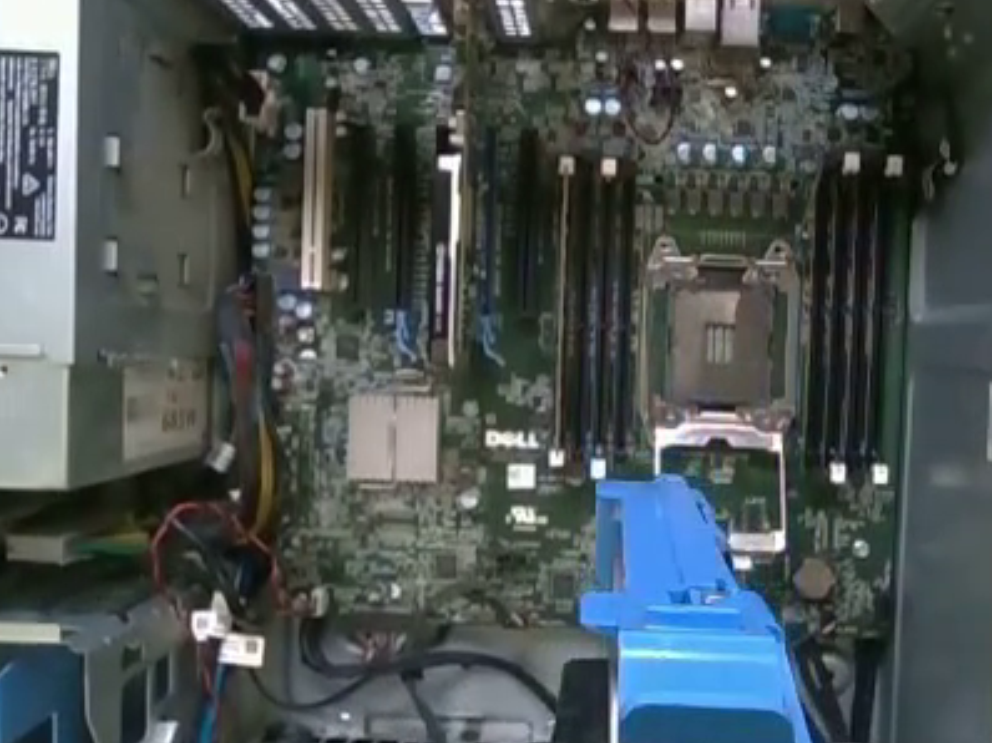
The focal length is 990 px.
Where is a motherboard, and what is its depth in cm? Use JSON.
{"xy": [604, 258], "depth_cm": 48.7}
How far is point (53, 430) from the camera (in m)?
0.34
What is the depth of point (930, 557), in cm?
44.7
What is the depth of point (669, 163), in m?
0.49
